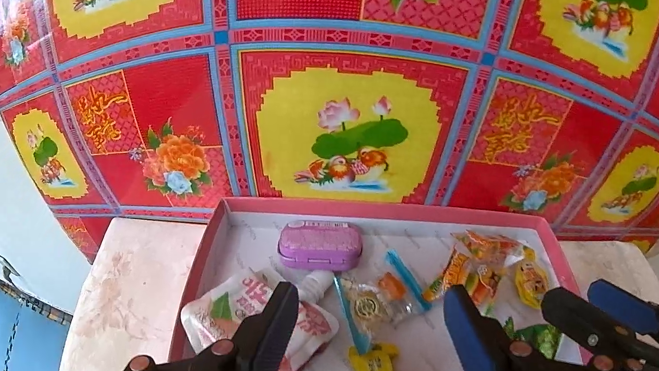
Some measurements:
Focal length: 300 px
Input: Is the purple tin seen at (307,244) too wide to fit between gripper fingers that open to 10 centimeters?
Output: No
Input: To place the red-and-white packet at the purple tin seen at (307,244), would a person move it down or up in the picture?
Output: Up
